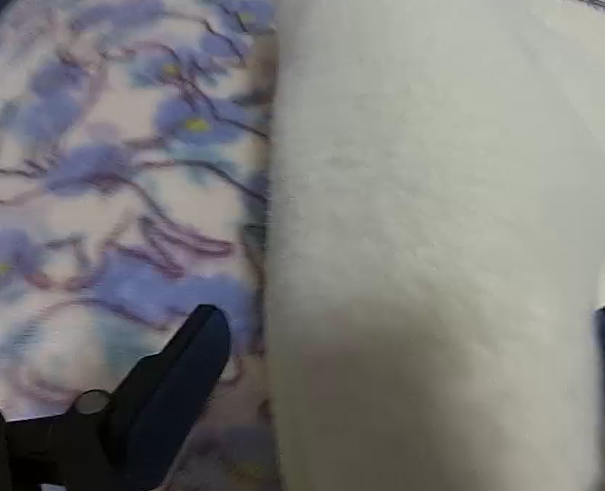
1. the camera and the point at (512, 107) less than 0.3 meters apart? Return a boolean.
True
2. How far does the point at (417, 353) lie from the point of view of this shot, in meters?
Roughly 0.085 meters
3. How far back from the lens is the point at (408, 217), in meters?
Roughly 0.094 meters
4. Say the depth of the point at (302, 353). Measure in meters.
Roughly 0.098 meters
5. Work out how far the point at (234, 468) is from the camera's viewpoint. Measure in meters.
Roughly 0.157 meters
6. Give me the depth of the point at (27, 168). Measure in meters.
Roughly 0.224 meters
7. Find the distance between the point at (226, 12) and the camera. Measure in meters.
Roughly 0.296 meters
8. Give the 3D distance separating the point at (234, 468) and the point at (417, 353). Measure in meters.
Roughly 0.110 meters
